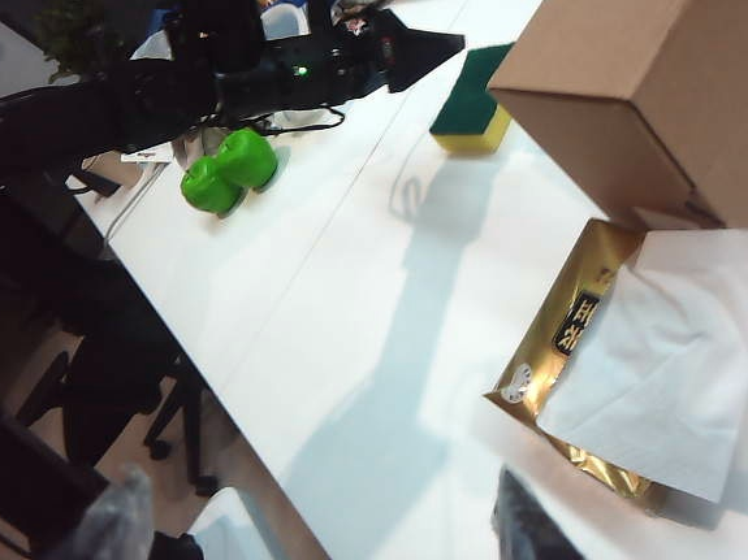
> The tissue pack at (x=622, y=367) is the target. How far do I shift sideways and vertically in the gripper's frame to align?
130 mm right, then 132 mm down
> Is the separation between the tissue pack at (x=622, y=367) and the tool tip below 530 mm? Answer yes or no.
yes
